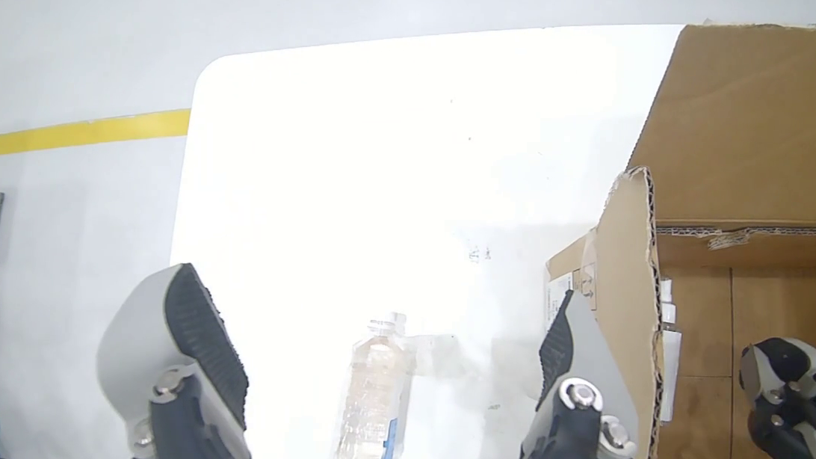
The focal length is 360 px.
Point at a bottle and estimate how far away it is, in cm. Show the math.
Location: (365, 453)
Edge pixels: (346, 396), (400, 407)
Size in the image = √((400 - 346)² + (407 - 396)²) = 55 px
Actual size ≈ 6.4 cm
Distance = focal length · actual size / size in the image = 360 · 6.4 / 55 = 41.9 cm
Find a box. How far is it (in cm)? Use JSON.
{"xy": [743, 195], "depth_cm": 19.8}
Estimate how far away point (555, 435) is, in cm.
7.7
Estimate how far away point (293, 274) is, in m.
0.444
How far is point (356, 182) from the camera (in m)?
0.441
